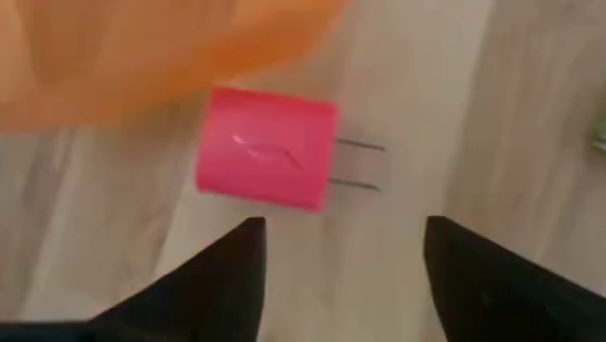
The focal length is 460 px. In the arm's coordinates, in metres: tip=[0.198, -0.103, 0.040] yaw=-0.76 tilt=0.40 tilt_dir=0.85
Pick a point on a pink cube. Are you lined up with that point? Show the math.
Pink cube: pixel (266, 146)
Going straight down, the gripper lands at: (339, 219)
Offset right in the image ≈ -0.022 m
Offset up in the image ≈ 0.023 m
Image right, in the arm's axes = (cos(yaw), sin(yaw)) = (cos(-0.76), sin(-0.76)) = (0.725, -0.689)
Image up, in the arm's axes = (-sin(yaw), cos(yaw)) = (0.689, 0.725)
Move = offset right * image right + offset up * image up = -0.022 * (0.725, -0.689) + 0.023 * (0.689, 0.725) = (0.000, 0.032) m
New position = tip + move = (0.198, -0.103) + (0.000, 0.032) = (0.198, -0.071) m
Length of the move = sqrt(0.000^2 + 0.032^2) = 0.032 m
Lined up (within 0.02 m)? 0.032 >= 0.02, so no
